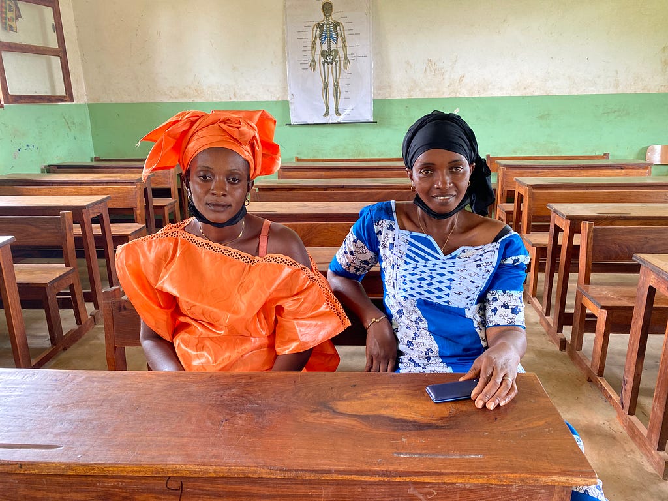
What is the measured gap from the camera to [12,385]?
3.10 ft

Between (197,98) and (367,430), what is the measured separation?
20.4ft

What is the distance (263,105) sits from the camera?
6.28 metres

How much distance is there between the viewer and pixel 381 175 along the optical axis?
4527 millimetres

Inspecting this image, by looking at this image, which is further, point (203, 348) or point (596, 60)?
point (596, 60)

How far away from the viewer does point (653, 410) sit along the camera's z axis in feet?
6.07

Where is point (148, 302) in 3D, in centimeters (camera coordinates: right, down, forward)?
(-49, 14, 127)

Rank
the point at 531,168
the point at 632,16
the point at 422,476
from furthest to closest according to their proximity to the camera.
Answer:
the point at 632,16 > the point at 531,168 > the point at 422,476

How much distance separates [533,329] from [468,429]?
98.3 inches

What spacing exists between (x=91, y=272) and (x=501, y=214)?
132 inches

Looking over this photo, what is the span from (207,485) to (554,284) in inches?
145

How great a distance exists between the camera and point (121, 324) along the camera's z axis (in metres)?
1.42

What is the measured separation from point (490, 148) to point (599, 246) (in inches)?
162

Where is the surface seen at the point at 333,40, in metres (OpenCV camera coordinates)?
(-0.01, -2.62, 6.00)

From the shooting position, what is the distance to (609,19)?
5730 mm

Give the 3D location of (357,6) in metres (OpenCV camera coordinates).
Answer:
(0.29, -2.98, 5.86)

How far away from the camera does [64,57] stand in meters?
5.52

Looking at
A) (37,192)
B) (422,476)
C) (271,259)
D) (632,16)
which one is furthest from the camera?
(632,16)

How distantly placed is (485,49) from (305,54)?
2.23 metres

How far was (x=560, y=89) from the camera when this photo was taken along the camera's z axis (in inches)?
236

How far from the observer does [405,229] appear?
1396 mm

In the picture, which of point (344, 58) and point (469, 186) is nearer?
point (469, 186)

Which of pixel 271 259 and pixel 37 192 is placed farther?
pixel 37 192
